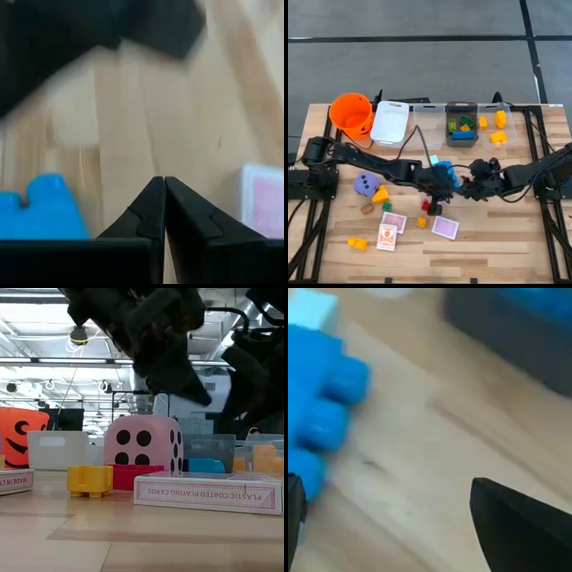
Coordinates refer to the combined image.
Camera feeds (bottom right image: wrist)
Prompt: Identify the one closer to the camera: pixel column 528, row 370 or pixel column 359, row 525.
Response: Pixel column 359, row 525.

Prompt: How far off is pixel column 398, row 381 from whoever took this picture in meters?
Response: It's about 0.229 meters away.

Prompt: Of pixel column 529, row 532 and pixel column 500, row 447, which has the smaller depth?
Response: Should be pixel column 529, row 532.

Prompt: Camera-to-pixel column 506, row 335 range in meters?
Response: The depth is 0.232 meters.

